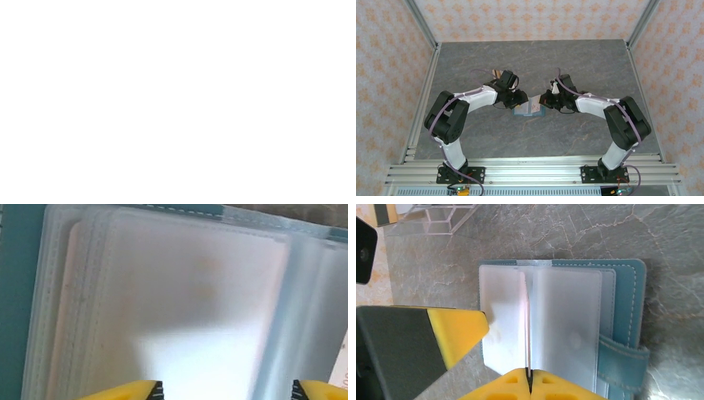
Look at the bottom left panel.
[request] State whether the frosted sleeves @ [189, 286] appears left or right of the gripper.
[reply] To bring the tool in line with the frosted sleeves @ [189, 286], nudge it left.
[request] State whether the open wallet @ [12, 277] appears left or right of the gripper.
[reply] To bring the tool in line with the open wallet @ [12, 277], nudge it left.
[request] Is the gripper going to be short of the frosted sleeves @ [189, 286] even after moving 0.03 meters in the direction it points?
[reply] no
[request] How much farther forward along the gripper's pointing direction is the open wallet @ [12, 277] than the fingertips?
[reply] Looking down the gripper's axis, the fingertips are behind the open wallet @ [12, 277] by 5 millimeters.
